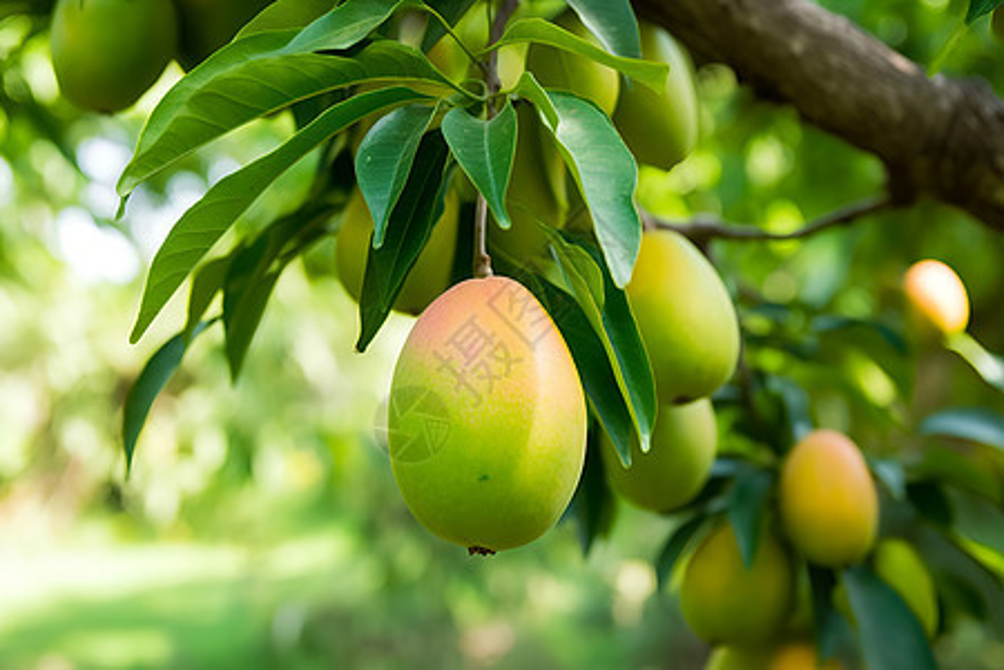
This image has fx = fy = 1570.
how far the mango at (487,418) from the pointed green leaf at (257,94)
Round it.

15 centimeters

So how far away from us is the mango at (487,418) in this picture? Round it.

59 centimeters

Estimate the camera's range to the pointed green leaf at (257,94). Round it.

61 centimeters

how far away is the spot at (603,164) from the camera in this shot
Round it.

58 centimeters

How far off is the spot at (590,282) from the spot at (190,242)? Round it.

16 centimeters

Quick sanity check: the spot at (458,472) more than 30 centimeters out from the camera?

yes

